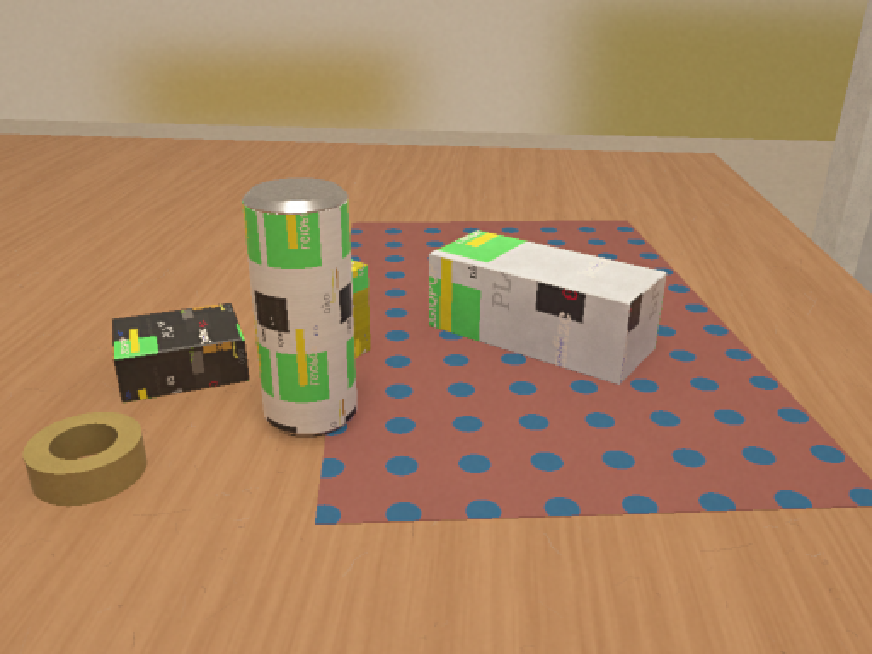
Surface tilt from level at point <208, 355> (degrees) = 90
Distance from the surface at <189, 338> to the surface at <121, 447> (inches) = 4
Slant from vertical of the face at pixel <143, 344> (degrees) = 89
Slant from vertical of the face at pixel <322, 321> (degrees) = 0
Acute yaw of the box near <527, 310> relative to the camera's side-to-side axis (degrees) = 35
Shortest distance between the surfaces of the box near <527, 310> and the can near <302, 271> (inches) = 4
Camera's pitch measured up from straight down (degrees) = 64
